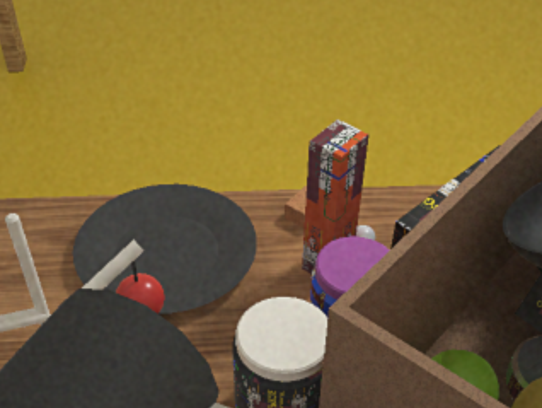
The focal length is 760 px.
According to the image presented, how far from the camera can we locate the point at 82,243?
0.860 m

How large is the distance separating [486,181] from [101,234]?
44.4 centimetres

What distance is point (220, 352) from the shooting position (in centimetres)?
76.6

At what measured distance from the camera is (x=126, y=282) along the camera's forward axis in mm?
663

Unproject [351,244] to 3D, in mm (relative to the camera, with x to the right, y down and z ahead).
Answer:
(77, 39, 723)

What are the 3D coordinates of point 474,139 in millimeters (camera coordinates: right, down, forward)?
(682, -215, 2562)

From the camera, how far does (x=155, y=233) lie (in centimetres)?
88.9

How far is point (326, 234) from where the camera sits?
79.2cm

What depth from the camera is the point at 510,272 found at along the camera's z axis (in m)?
0.849

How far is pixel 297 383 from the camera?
0.622m

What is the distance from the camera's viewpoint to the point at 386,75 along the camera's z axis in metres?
2.837

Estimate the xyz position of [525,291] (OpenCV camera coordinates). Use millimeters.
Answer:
(281, 96, 828)

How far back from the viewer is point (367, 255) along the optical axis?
0.713 meters
